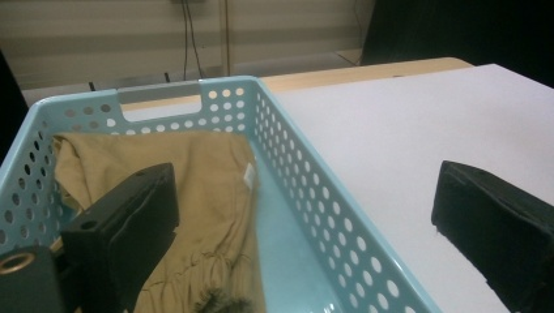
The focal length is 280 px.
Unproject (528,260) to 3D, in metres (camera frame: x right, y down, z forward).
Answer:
(0.056, 0.023, 0.063)

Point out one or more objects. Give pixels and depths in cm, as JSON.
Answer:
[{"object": "tan cloth", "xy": [196, 172], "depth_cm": 27.6}, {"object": "light blue perforated basket", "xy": [307, 196], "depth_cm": 23.8}]

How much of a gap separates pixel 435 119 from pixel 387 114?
76mm

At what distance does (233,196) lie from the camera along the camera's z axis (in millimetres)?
250

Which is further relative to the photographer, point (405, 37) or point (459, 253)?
point (405, 37)

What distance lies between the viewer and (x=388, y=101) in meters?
0.476

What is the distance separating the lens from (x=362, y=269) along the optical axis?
0.181 meters

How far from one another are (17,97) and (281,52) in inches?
48.17

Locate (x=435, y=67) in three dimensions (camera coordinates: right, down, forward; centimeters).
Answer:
(37.4, -21.2, 66.6)

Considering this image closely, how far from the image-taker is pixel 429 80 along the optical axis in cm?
55.4

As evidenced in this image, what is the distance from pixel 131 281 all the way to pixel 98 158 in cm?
20.9

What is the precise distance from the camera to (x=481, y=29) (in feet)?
3.661

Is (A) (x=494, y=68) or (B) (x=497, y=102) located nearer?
(B) (x=497, y=102)

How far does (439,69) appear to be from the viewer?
0.659 meters

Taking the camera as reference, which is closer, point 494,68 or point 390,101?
point 390,101

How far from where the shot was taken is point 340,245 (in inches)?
7.94

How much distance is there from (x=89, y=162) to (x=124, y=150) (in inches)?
1.78

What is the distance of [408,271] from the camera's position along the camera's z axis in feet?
0.494
